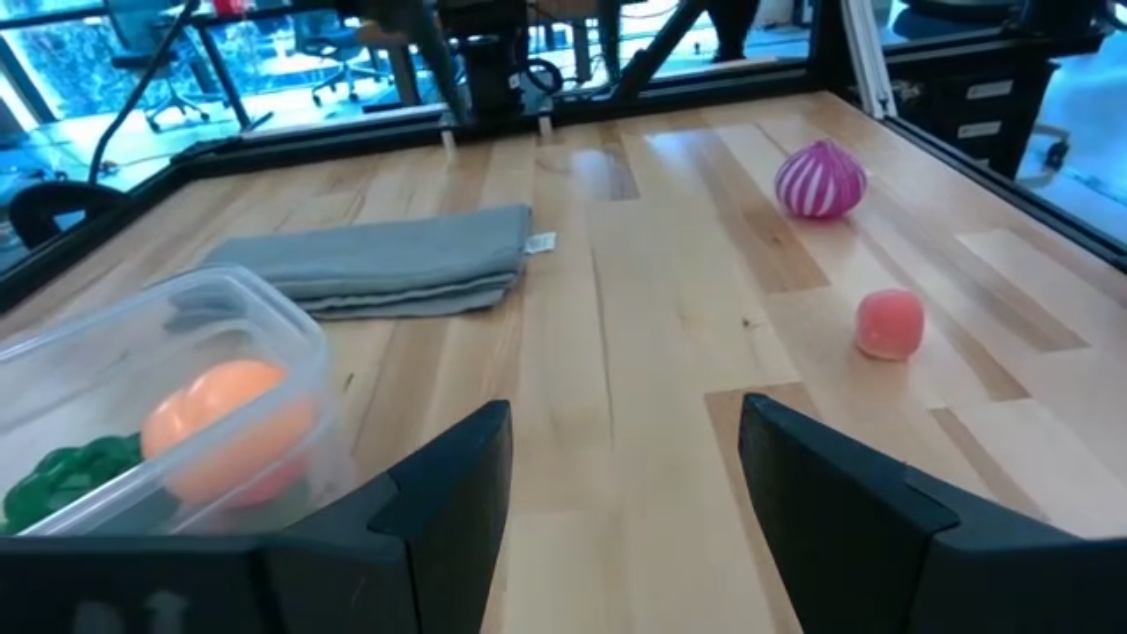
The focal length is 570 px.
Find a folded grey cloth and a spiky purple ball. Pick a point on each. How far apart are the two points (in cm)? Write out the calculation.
Folded grey cloth: pixel (381, 265), depth ≈ 38.8 cm
Spiky purple ball: pixel (823, 180), depth ≈ 36.3 cm
Gap in the image plane ≈ 29.5 cm
Depth gap = 38.8 - 36.3 = 2.5 cm
Straight-line distance = sqrt(gap in the image plane^2 + depth gap^2) = sqrt(29.5^2 + 2.5^2) = 29.6 cm
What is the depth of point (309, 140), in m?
0.674
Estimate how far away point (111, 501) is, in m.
0.146
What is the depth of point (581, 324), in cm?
32.7
